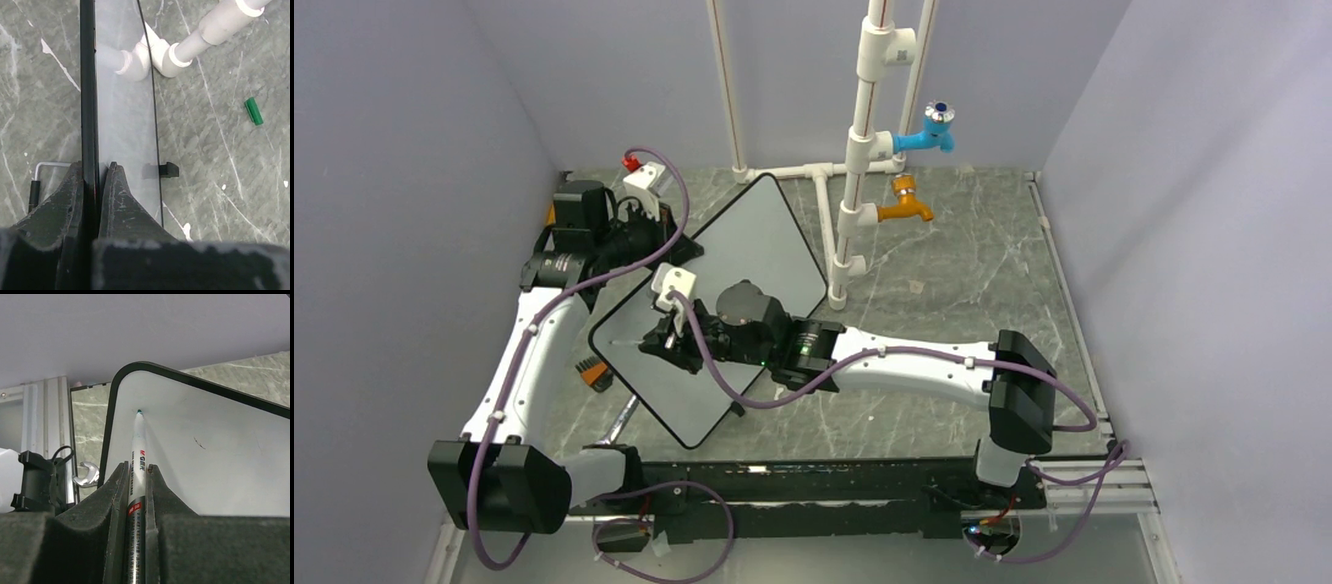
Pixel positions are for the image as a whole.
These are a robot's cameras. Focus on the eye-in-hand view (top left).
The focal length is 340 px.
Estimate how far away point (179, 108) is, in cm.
46.6
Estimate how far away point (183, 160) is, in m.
0.450
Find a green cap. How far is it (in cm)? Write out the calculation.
Position in the image: (252, 111)
Edges: (248, 99), (258, 125)
Size in the image = sqrt((258 - 248)^2 + (125 - 99)^2) = 28 px
Physical size ≈ 4.1 cm
Depth = focal length * physical size / size in the image = 340 * 4.1 / 28 = 49.8 cm
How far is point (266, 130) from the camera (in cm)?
50.3
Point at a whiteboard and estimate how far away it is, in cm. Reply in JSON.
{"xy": [89, 59], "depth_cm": 13.4}
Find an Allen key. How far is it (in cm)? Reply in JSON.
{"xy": [37, 181], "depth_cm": 38.0}
